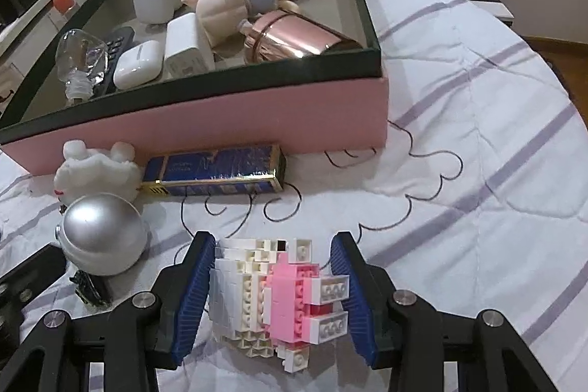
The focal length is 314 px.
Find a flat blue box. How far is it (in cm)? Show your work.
Location: (215, 166)
Edges: (211, 151), (215, 195)
Size in the image = sqrt((215 - 211)^2 + (195 - 151)^2) = 44 px
Real size ≈ 2.2 cm
Depth = focal length * real size / size in the image = 314 * 2.2 / 44 = 15.7 cm
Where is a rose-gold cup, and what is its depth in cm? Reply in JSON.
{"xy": [297, 42], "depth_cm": 14.0}
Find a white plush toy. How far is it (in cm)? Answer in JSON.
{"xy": [94, 166], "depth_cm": 14.1}
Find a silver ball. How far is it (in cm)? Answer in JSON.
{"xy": [101, 232], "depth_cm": 12.7}
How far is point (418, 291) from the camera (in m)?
0.109
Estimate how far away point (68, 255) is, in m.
0.122
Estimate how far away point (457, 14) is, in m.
0.191
